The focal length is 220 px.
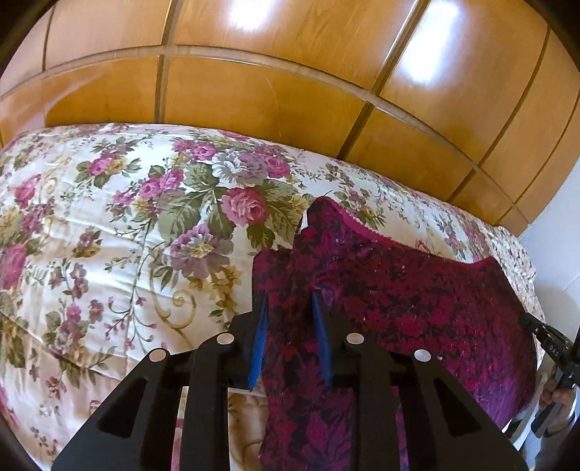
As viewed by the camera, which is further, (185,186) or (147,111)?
(147,111)

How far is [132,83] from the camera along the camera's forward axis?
0.26 metres

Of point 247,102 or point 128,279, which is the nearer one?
point 128,279

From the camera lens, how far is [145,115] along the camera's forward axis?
317 mm

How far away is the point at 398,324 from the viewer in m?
0.17

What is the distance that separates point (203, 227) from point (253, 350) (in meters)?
0.16

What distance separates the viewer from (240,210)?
233 mm

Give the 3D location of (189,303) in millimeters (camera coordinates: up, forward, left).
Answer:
(-50, 161, 80)

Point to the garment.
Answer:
[399,304]

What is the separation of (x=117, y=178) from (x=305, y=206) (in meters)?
0.24

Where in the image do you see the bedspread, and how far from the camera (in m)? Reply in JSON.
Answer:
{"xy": [109, 225], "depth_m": 0.167}

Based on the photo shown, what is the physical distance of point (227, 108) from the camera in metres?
0.34

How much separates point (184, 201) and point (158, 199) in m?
0.03

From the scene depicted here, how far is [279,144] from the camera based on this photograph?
375mm

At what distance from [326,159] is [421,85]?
0.26 meters

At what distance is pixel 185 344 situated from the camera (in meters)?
0.14

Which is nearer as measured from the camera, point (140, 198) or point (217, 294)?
point (217, 294)

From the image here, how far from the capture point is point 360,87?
320 mm

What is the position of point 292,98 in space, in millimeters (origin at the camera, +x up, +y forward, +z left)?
(257, 340, -4)
